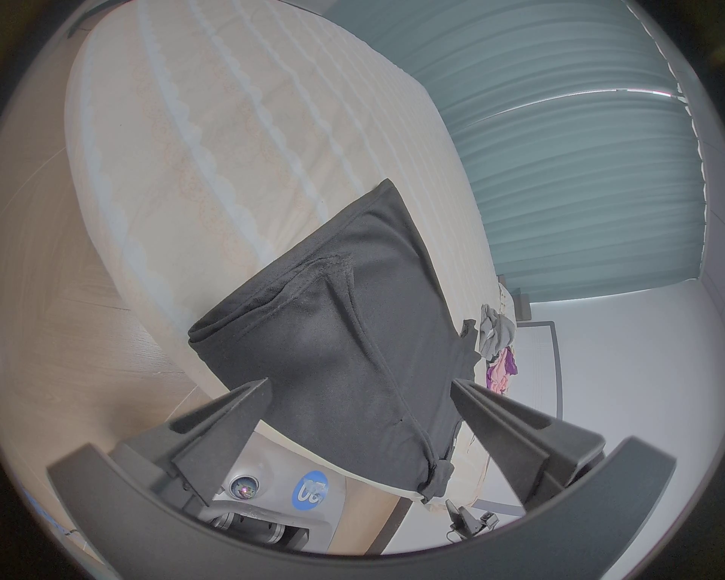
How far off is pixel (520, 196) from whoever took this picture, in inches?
Looks like 45.0 inches.
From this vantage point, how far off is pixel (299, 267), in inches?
Somewhere near 6.0 inches.
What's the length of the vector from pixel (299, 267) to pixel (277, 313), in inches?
About 1.6 inches.
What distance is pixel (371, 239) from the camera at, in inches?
Around 8.7 inches.
